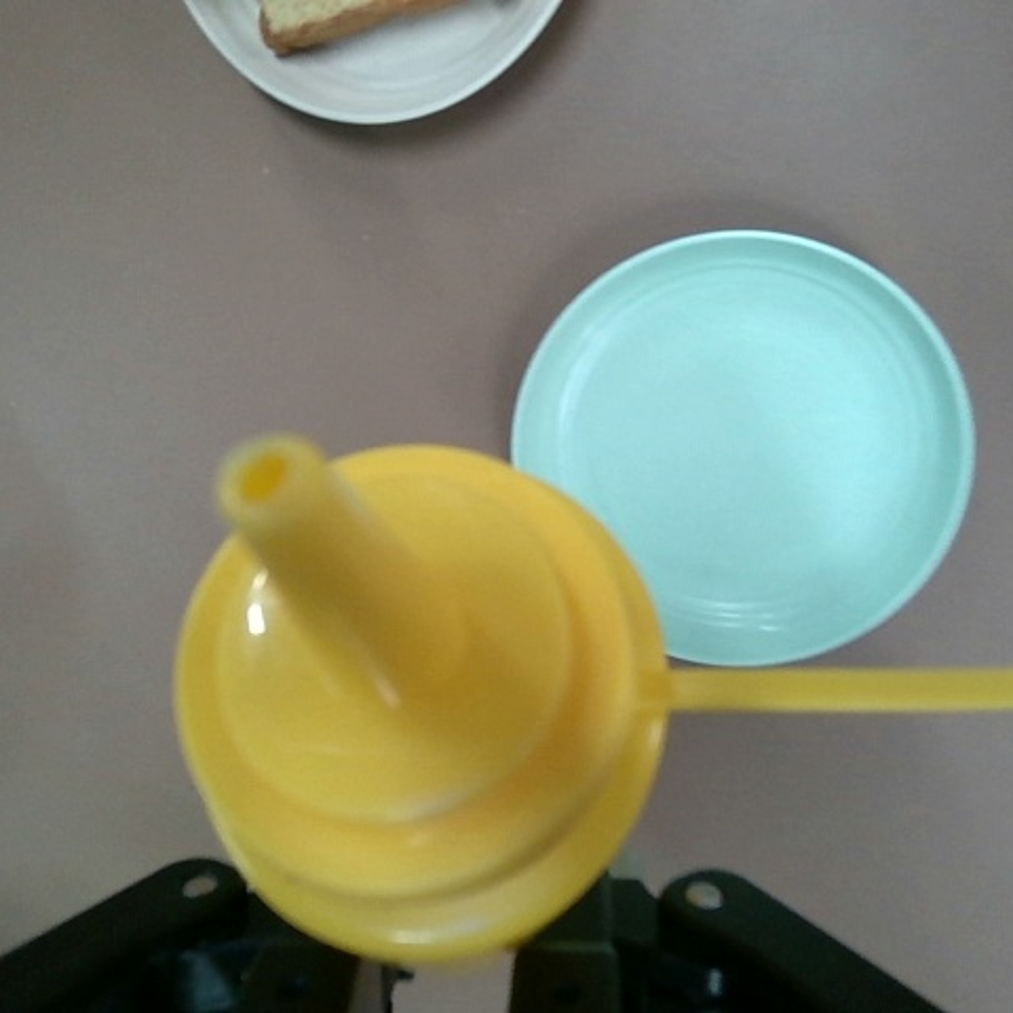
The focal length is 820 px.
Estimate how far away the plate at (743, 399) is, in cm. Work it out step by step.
Real span ≈ 19.5 cm
Opposite edges: (619, 267), (901, 606)
Span in pixels = √((901 − 619)² + (606 − 267)²) = 441 px
Distance from the camera = focal length × real span / span in pixels = 820 × 19.5 / 441 = 36.3 cm
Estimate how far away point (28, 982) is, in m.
0.092
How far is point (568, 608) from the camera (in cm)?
9.8
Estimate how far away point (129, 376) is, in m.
0.453
